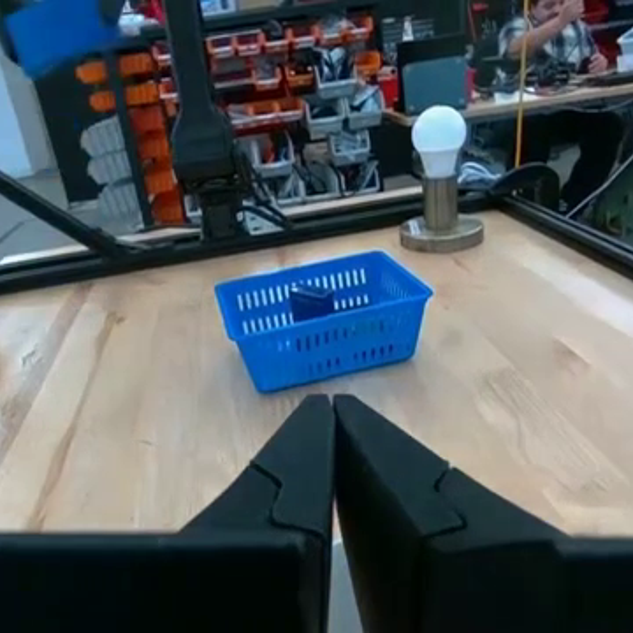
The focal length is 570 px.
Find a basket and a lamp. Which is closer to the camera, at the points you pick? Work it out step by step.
Basket: pixel (296, 352), depth ≈ 42.1 cm
Lamp: pixel (440, 231), depth ≈ 66.2 cm
Comparison: 42.1 < 66.2
Closer: basket
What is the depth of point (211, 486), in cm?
35.1
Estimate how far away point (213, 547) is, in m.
0.034
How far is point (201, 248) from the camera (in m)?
0.735
